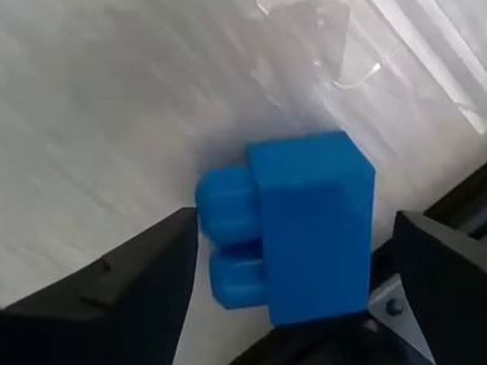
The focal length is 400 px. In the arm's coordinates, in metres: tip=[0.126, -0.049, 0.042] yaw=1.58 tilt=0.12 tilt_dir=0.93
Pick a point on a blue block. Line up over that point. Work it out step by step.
Blue block: pixel (285, 208)
Spot straight below the gripper: (288, 192)
Offset right in the image: about -0.001 m
Offset up in the image: about -0.006 m
Image right, in the arm's axes = (cos(yaw), sin(yaw)) = (cos(1.58), sin(1.58)) = (-0.009, 1.000)
Image up, in the arm's axes = (-sin(yaw), cos(yaw)) = (-1.000, -0.009)
Move = offset right * image right + offset up * image up = -0.001 * (-0.009, 1.000) + (-0.006) * (-1.000, -0.009) = (0.006, -0.001) m
Target = tip + move = (0.126, -0.049) + (0.006, -0.001) = (0.132, -0.050) m
Length of the move = sqrt(0.006^2 + (-0.001)^2) = 0.006 m
Lined up before the move (within 0.02 m)? 0.006 < 0.02, so yes
